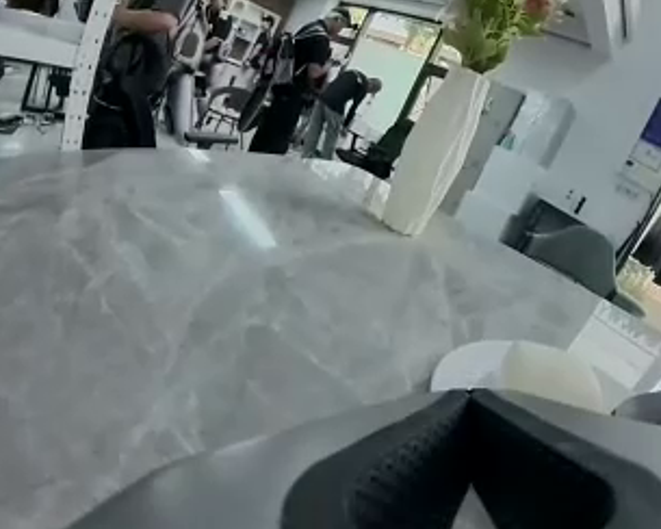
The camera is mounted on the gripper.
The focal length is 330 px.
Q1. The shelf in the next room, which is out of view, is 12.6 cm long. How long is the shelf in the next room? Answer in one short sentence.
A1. The shelf in the next room is 12.6 cm long.

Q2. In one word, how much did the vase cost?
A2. Unknown

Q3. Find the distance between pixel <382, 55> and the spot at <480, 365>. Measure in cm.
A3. 506.5 centimeters

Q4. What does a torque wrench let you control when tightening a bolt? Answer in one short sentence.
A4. It lets you control how much turning force is applied to the bolt.

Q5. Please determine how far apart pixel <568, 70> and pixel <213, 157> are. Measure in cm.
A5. 347.7 centimeters

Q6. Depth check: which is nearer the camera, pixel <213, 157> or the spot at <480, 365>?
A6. the spot at <480, 365>

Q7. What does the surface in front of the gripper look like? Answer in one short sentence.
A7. It is a shiny grey tabletop with a pale, marble-like pattern.

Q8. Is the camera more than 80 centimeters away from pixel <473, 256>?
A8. no

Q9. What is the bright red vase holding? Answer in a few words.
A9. The vase is white; it holds flowers.

